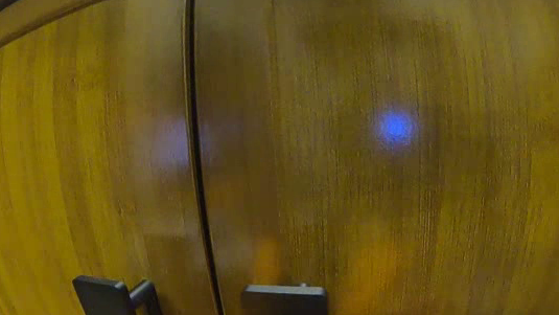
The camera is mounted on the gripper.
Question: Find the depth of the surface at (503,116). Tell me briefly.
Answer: 112 millimetres, roughly.

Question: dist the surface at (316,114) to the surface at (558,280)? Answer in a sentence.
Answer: The distance is about 154 millimetres.

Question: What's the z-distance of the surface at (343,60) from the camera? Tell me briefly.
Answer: Around 122 millimetres.

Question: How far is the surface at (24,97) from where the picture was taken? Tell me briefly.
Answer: Looks like 154 millimetres.

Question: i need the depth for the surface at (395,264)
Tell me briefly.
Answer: Somewhere near 129 millimetres.

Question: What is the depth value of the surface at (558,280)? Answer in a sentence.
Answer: The camera is 114 millimetres from the surface at (558,280).

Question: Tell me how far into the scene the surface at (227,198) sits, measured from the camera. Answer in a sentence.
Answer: It's roughly 135 millimetres from the lens.

